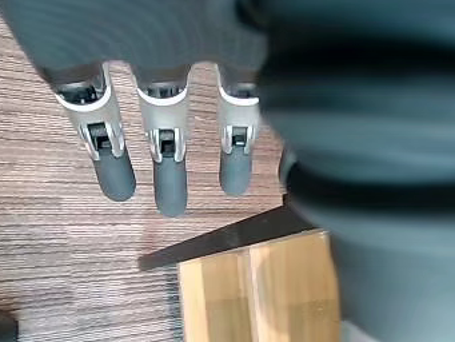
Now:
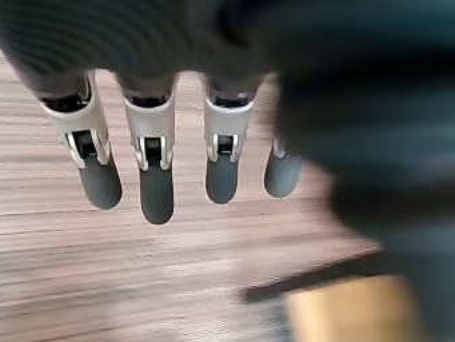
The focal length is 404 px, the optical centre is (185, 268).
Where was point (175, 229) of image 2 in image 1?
[76, 190]
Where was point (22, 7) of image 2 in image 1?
on the gripper
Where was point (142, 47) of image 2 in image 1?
on the gripper
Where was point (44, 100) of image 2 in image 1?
on the gripper
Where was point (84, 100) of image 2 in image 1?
on the gripper
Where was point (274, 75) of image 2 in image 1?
on the gripper
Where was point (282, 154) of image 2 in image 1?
on the gripper
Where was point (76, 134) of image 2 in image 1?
on the gripper
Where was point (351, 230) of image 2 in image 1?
on the gripper
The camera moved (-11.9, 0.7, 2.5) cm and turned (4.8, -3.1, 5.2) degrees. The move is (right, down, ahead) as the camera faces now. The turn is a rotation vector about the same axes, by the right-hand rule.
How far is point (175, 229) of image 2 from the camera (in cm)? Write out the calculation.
In image 1: (76, 190)
Lens distortion: small
Without the rotation = (76, 190) rotated by (-4.8, 3.1, -5.2) degrees = (95, 234)
Disparity in x = 95 - 175 = -80 px
Pixels from centre = 95 - 185 = -90 px
Depth = (focal length * move right - pixels from centre * move ahead) / disparity = (404 * (-11.9) - (-90) * 2.5) / (-80) = (-4807.6 - (-225)) / (-80) = -4582.6 / (-80) = 57.3 cm
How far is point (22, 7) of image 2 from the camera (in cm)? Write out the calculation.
In image 1: it moves with the camera, so can't triangulate
Depth by eye: about 6.4 cm
